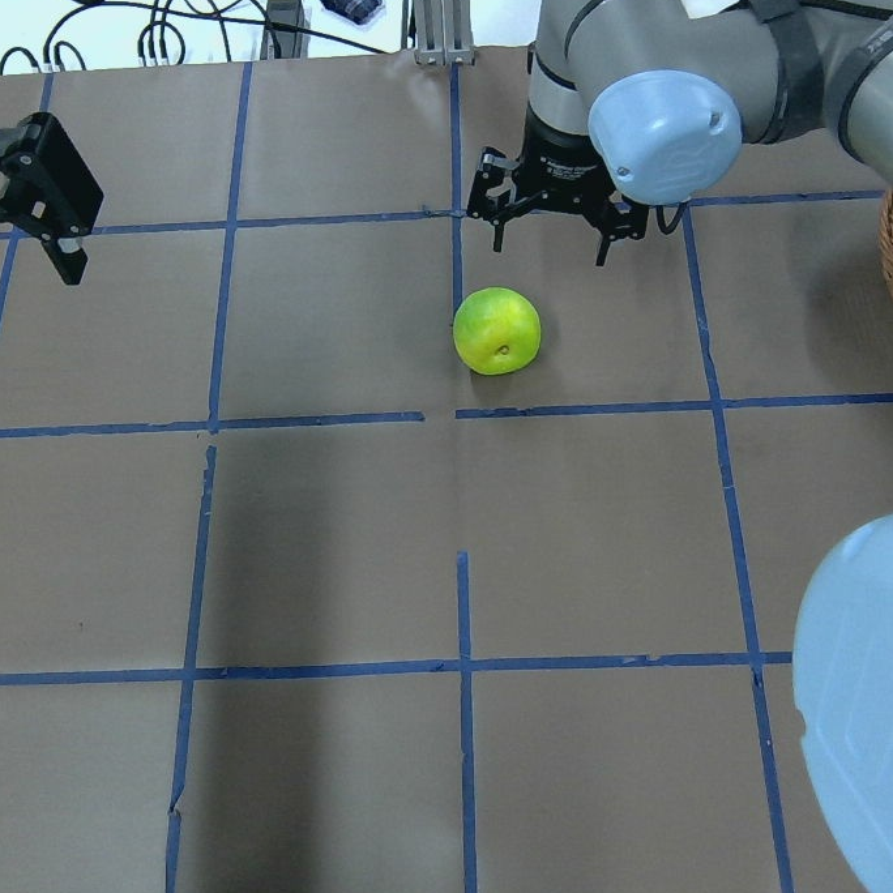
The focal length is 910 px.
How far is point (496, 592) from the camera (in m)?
0.81
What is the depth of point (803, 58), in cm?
50.5
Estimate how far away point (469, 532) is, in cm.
83.3
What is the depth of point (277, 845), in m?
0.74
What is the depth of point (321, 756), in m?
0.76
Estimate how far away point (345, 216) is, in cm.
98.8
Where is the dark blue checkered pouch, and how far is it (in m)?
(351, 1), 1.210 m
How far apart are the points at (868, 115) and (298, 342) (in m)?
0.58
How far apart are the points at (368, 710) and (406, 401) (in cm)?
29.4
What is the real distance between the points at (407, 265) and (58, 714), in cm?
53.9
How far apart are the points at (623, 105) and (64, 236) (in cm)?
31.1
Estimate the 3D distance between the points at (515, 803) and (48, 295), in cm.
69.1
